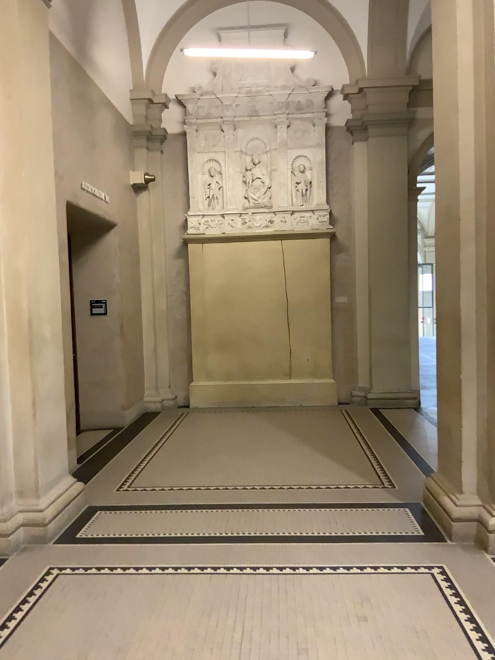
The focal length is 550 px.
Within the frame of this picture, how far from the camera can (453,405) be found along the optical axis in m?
3.74

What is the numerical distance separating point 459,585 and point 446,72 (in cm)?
321

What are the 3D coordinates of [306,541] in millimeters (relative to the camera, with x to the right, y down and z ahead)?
(405, 1467, 3680)

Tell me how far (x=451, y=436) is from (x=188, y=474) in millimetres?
2368

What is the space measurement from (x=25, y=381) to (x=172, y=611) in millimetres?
1875

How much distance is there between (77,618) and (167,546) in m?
0.91

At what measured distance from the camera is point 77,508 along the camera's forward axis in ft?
13.9

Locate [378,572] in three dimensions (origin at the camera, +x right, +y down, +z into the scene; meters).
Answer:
(0.78, 1.46, 3.22)

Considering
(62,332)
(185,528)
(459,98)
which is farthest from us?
(62,332)

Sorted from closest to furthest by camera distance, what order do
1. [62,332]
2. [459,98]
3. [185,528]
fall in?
[459,98] < [185,528] < [62,332]

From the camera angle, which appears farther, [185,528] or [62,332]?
[62,332]

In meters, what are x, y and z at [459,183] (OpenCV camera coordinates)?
(1.39, -0.91, 3.58)

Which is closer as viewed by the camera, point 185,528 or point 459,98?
point 459,98

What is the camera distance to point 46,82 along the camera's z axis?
4.14 metres

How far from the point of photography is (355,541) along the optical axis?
3.65 metres

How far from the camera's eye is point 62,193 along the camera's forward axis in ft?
14.1

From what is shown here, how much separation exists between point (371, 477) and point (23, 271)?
3.30 m

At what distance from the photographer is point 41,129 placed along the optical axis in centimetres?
403

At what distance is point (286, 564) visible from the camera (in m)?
3.34

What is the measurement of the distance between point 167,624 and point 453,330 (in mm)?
2525

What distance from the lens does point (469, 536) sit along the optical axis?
140 inches

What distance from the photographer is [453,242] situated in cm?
366

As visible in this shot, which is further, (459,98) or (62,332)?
(62,332)
